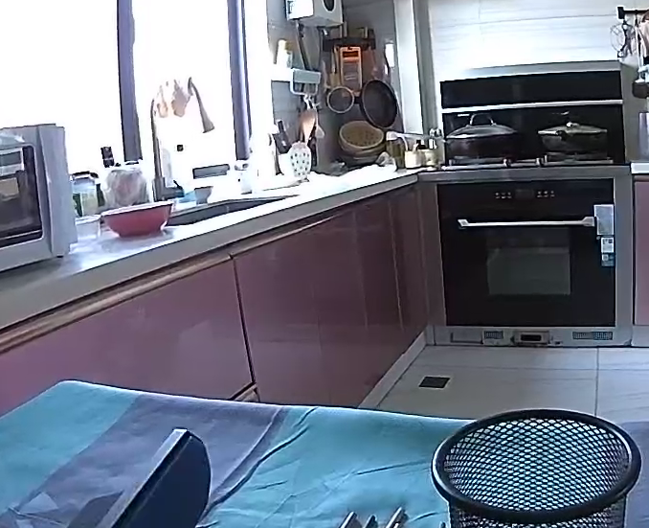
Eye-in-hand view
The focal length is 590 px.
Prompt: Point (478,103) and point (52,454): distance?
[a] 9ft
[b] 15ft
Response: [a]

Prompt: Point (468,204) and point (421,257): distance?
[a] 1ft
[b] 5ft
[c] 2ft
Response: [a]

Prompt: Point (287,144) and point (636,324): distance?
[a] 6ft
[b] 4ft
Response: [a]

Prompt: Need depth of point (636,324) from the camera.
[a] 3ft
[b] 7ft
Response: [b]

